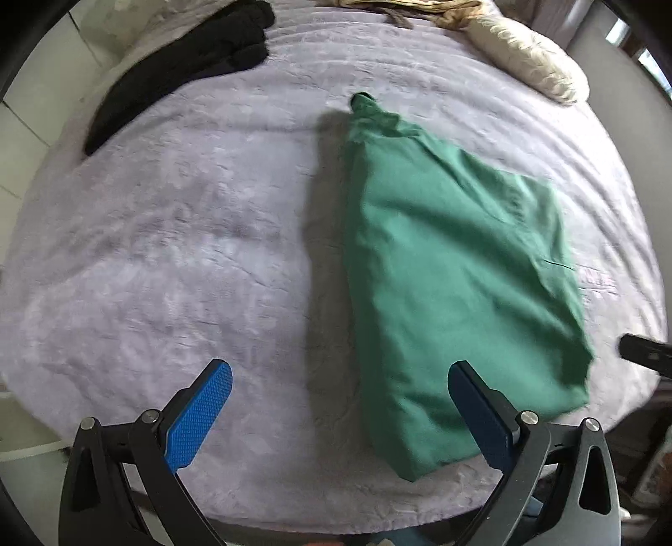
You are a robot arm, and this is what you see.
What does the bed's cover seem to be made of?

It seems to be made of a soft, plush fabric.

What distance separates the bed seen at <168, 252> from the surface at <542, 192>?

43.6 centimeters

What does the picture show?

It shows a wide-angle view from above of a bed with a light grey cover, holding a folded green cloth item, a dark bundled item and a cream cushion, with gripper fingers at the bottom.

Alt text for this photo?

A folded green garment lies on a pale grey bed below two black gripper fingers with blue pads.

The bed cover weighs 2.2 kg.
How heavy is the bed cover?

2.2 kg

